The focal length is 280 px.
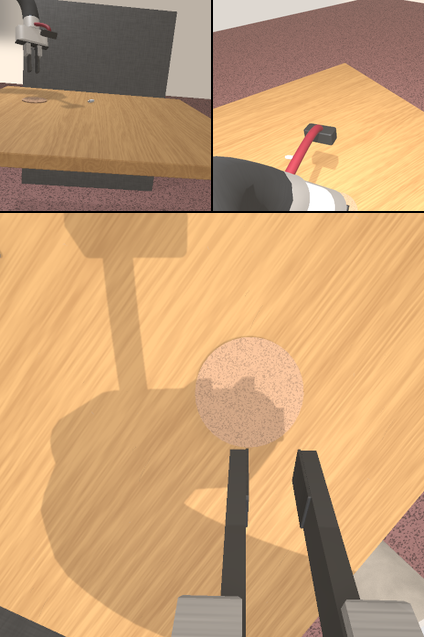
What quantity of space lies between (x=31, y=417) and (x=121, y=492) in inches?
3.49

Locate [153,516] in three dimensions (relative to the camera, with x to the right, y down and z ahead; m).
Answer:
(-0.049, 0.079, 0.244)

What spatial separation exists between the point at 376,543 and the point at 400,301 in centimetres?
22.0

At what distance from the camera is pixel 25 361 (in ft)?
0.717

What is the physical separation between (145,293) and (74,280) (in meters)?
0.050

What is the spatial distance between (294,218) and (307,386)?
12.6 centimetres

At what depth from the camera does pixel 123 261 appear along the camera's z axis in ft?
0.680

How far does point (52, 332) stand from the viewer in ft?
0.706

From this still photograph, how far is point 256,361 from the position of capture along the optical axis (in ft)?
0.714

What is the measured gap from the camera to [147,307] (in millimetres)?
213

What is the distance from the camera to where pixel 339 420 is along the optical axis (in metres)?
0.232

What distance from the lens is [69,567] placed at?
9.85 inches

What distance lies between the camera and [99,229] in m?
0.203

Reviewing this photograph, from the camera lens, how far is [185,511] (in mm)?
244

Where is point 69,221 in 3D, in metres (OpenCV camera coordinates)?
(-0.097, -0.140, 0.202)

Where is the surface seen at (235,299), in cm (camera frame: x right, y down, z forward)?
(1.9, -9.7, 21.3)
